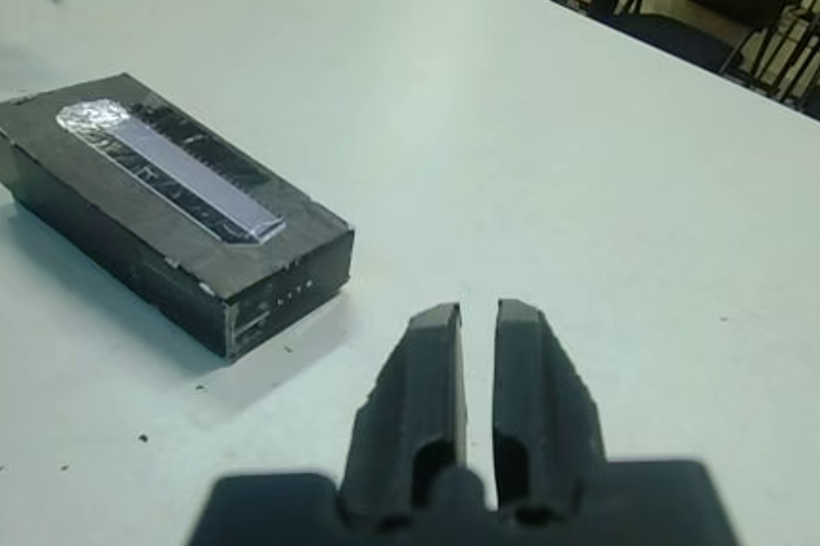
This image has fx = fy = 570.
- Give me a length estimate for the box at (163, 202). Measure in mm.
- 123 mm.
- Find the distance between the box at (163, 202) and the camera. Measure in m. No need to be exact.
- 0.18 m.
